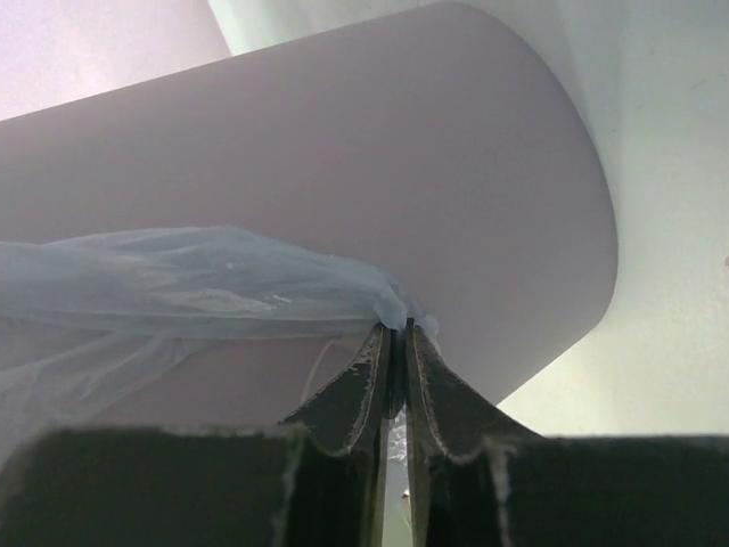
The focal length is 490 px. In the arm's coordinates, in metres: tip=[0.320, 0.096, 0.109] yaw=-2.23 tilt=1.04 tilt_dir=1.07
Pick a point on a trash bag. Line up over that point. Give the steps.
Trash bag: pixel (58, 324)
Going straight down, the gripper lands at: (450, 301)
Offset right in the picture ≈ -0.029 m
Offset up in the picture ≈ 0.032 m (measured in the arm's xy plane; from this camera angle, the point appears below the landing spot)
Picture right, in the arm's axes = (cos(yaw), sin(yaw)) = (cos(-2.23), sin(-2.23)) = (-0.612, -0.790)
Picture up, in the arm's axes = (-sin(yaw), cos(yaw)) = (0.790, -0.612)
Move = offset right × picture right + offset up × picture up = -0.029 × (-0.612, -0.790) + 0.032 × (0.790, -0.612) = (0.043, 0.003) m
Goal = tip + move = (0.320, 0.096) + (0.043, 0.003) = (0.363, 0.099) m
Length of the move = √(0.043² + 0.003²) = 0.043 m
Lined up to begin with (within 0.02 m)? 0.043 ≥ 0.02, so no
